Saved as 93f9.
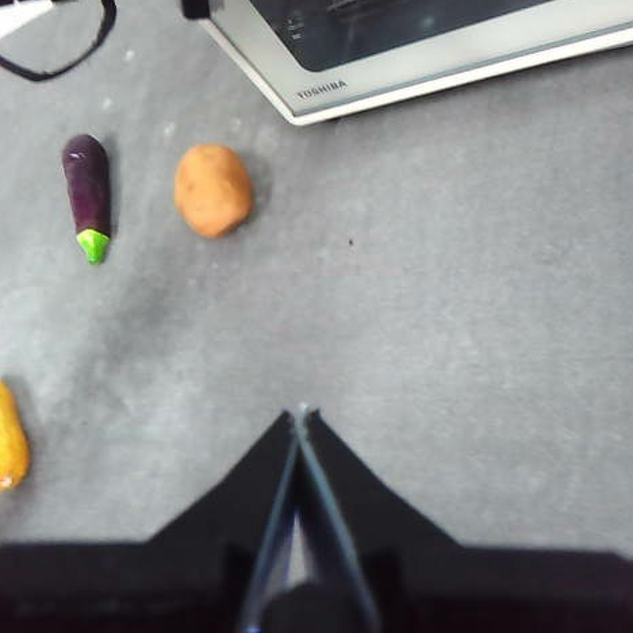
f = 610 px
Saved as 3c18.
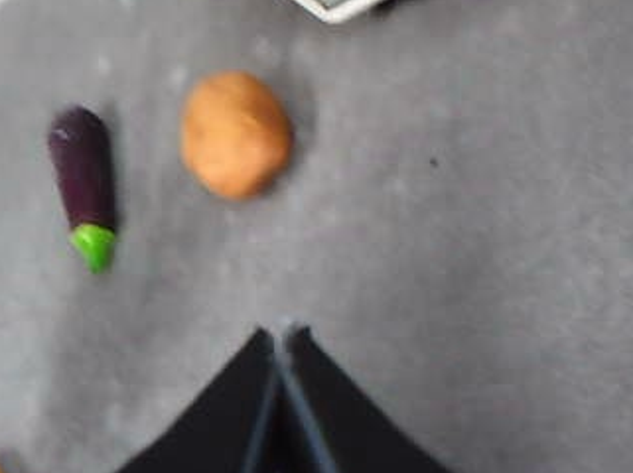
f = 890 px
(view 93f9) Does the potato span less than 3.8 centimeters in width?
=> No
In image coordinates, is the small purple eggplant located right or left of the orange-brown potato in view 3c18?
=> left
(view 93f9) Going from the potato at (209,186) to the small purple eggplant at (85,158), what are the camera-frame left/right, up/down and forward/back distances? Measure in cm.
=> left: 15.1 / up: 5.6 / forward: 14.7
